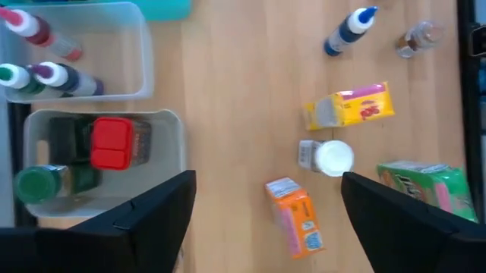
Should someone who says the white cap at pixel (335, 155) appears right of the gripper in the wrist camera view be corrected? No
A point one quarter of the way from the white cap at pixel (335, 155) toward the small bottle at pixel (422, 37) lies on which side of the white cap at pixel (335, 155), right or left? Right
Which side of the frame, left or right, would you cut away to lose the small bottle at pixel (422, 37) while keeping the red-capped bottle at pixel (27, 25)? Right
In normalised coordinates running from -1 at the left edge to +1 at the right edge, is the red-capped bottle at pixel (27, 25)'s horizontal coordinate negative or positive? Negative
